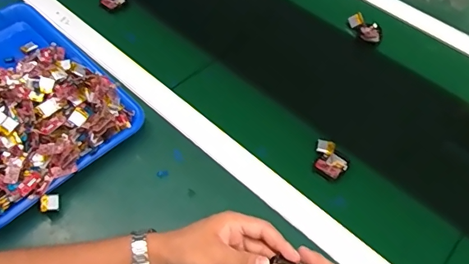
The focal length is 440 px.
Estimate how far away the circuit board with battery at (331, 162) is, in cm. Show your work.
Opposite edges: (330, 140), (330, 180)
Physical size ≈ 5.3 cm
Size in pixels = 180 - 140 = 40 px
Depth = focal length × physical size / size in pixels = 440 × 5.3 / 40 = 58.3 cm
